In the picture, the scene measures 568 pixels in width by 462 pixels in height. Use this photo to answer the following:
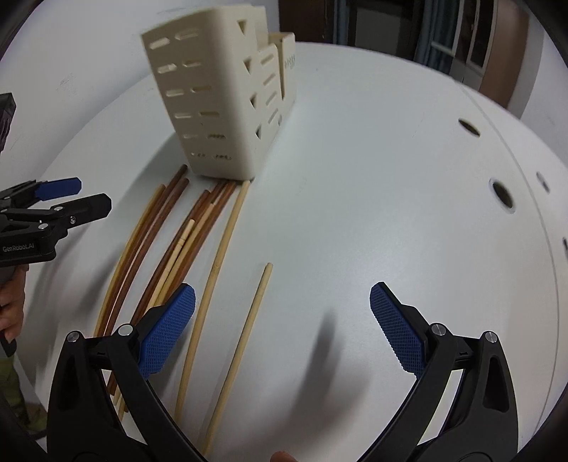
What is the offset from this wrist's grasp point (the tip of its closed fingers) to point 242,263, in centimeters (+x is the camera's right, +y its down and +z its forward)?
(-3.2, -0.6, 3.9)

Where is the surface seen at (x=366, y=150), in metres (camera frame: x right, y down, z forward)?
(0.100, -0.089, 0.236)

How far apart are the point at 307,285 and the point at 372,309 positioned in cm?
5.7

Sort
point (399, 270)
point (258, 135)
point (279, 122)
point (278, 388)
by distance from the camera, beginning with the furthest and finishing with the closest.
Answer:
point (279, 122), point (258, 135), point (399, 270), point (278, 388)

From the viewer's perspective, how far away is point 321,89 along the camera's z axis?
1.093 feet

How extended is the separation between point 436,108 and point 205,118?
16.98 inches

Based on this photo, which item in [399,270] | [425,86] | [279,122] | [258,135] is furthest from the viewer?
[425,86]

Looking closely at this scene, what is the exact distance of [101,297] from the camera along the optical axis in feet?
0.50

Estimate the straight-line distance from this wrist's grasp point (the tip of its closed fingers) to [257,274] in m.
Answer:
0.04

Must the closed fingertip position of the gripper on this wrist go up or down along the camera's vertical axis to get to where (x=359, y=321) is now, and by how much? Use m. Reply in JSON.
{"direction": "down", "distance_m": 0.032}

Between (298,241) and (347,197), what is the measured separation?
0.07 m

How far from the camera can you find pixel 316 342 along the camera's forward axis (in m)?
0.13

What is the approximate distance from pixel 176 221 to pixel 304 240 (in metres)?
0.12

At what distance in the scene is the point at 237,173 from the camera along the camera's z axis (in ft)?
0.66

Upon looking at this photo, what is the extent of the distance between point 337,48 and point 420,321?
2.553 ft

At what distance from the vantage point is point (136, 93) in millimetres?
448

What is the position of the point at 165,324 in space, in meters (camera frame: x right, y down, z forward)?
(-0.051, 0.043, 0.079)

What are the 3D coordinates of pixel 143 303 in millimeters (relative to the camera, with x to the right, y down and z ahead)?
(-118, 66, 150)

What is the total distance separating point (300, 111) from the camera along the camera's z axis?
0.29 m

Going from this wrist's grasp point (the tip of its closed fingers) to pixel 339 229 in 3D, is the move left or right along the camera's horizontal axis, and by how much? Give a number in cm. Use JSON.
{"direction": "right", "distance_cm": 4.7}

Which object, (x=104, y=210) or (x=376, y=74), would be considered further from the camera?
(x=376, y=74)

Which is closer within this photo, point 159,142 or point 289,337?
point 289,337

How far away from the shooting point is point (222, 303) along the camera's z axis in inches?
5.95

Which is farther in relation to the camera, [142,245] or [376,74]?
[376,74]

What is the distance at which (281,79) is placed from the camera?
0.22m

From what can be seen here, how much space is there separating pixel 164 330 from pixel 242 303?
0.08 meters

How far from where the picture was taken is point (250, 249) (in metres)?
0.17
